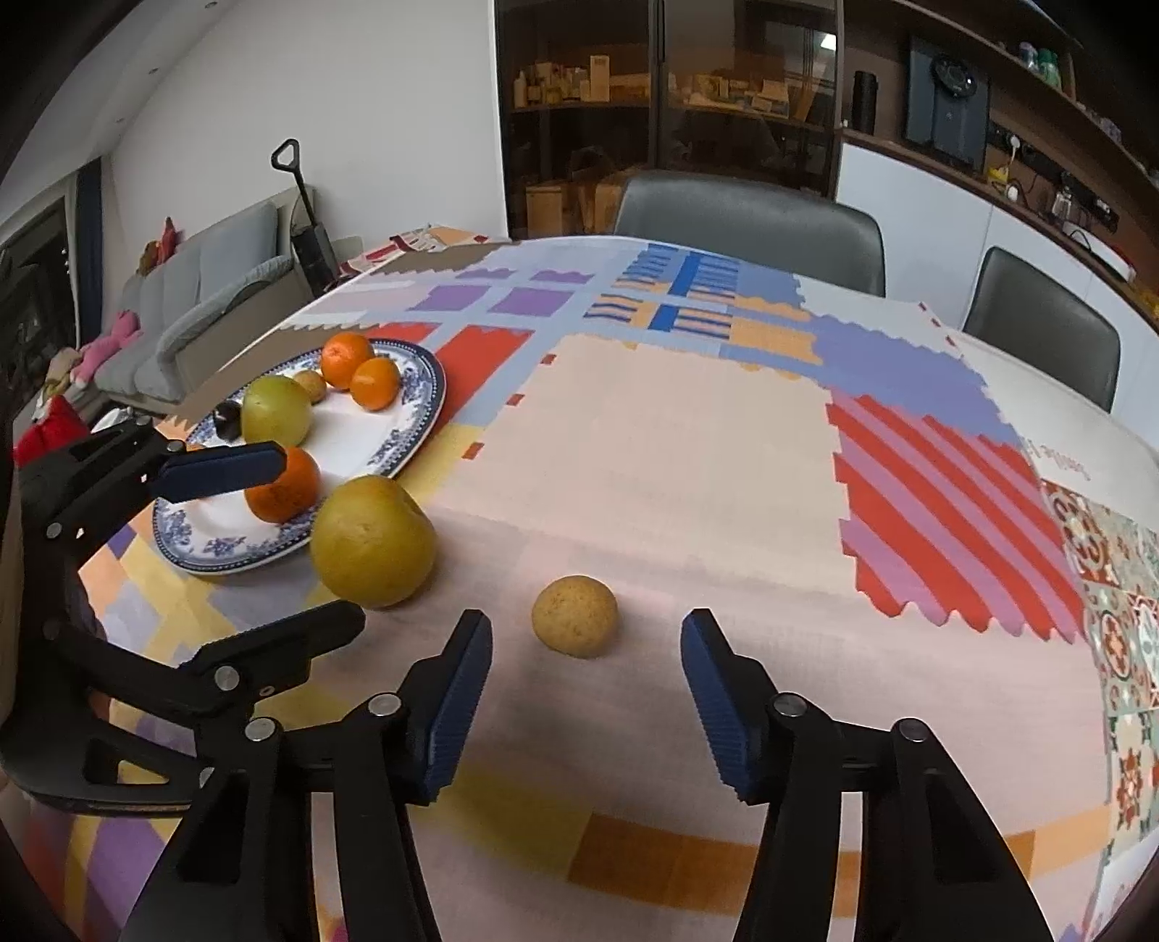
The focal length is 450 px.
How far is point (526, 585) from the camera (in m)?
0.170
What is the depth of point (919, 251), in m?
0.670
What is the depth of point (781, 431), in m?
0.234
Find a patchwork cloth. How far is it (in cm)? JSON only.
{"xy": [689, 450], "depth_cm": 22.3}
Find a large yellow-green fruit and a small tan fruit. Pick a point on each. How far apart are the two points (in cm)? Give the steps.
Large yellow-green fruit: at (374, 540), depth ~ 13.6 cm
Small tan fruit: at (574, 617), depth ~ 13.6 cm
Gap across the image ~ 7.1 cm
Depth gap = 13.6 - 13.6 = 0.0 cm
Distance = sqrt(gap across the image**2 + depth gap**2) = sqrt(7.1**2 + 0.0**2) = 7.1 cm
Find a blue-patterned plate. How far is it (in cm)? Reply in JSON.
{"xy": [424, 406], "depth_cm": 23.3}
